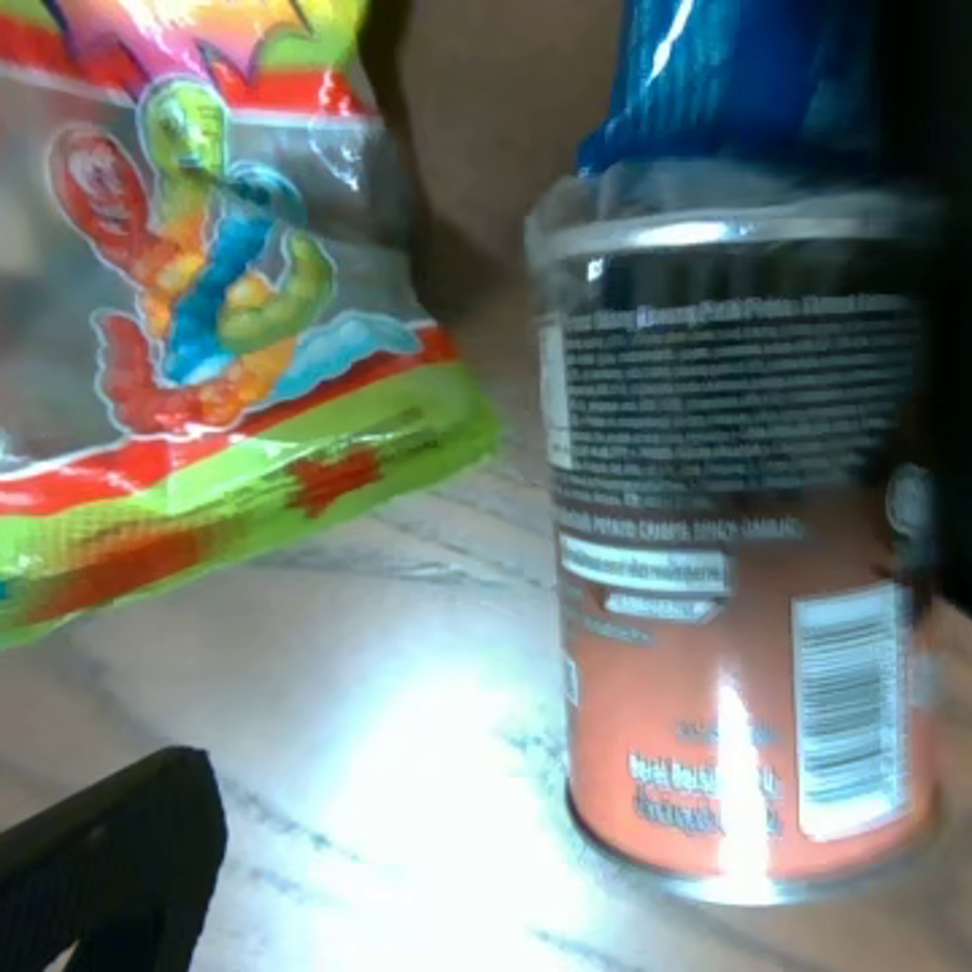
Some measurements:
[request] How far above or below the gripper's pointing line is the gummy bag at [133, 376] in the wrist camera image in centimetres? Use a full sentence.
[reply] The gripper's vertical error to the gummy bag at [133, 376], expressed in its own frame, is 2.7 cm up.
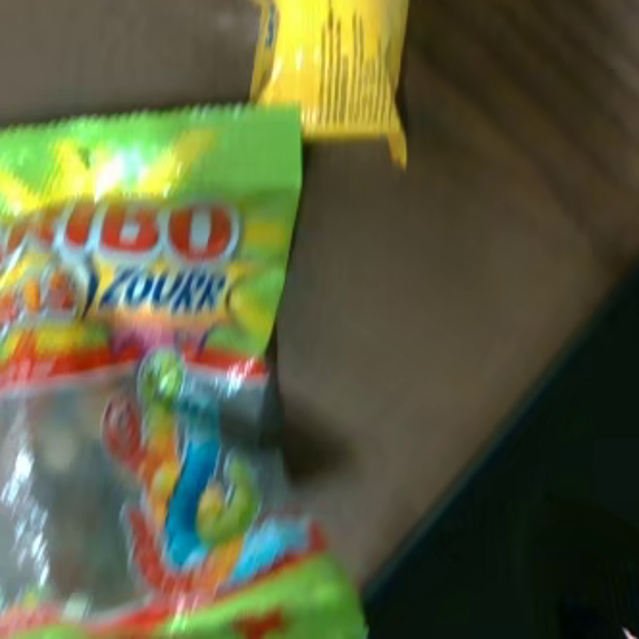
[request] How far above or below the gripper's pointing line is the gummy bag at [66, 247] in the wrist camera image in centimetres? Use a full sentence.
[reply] The gripper's vertical error to the gummy bag at [66, 247], expressed in its own frame, is 0.4 cm up.
